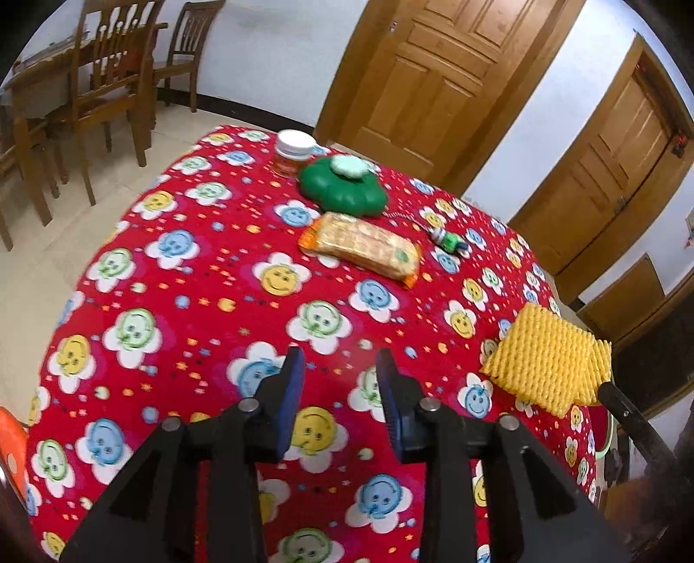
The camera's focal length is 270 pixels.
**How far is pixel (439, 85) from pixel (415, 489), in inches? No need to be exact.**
68 inches

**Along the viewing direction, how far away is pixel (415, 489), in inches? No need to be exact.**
5 inches

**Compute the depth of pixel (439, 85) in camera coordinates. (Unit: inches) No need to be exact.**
45 inches

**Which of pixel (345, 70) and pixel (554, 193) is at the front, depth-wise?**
pixel (345, 70)

